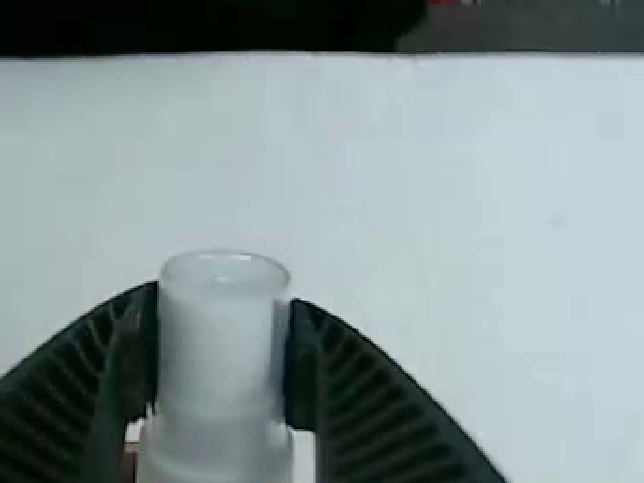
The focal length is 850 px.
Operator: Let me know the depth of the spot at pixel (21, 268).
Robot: I'd say 16.1 inches.
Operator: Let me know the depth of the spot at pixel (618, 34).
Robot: I'd say 56.6 inches.
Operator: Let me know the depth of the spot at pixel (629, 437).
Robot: I'd say 15.4 inches.
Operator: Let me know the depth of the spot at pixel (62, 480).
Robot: I'd say 3.7 inches.
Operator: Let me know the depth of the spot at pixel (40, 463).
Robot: I'd say 3.7 inches.
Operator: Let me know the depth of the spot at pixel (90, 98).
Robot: I'd say 17.9 inches.
